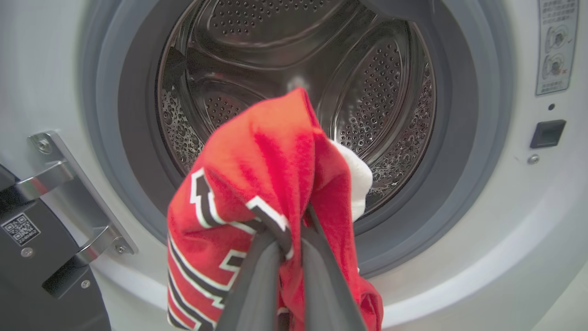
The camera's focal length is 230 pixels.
The direct distance between the grey gasket at (464, 114) and point (153, 205) works out to 279 mm.
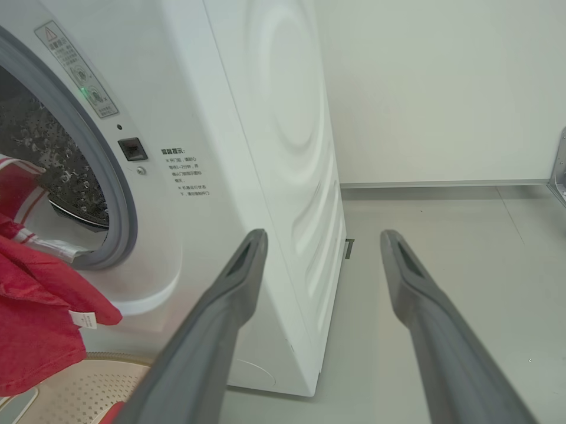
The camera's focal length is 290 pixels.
The direct distance between the basket at (82, 383) and point (475, 98) works out to 1076 mm.
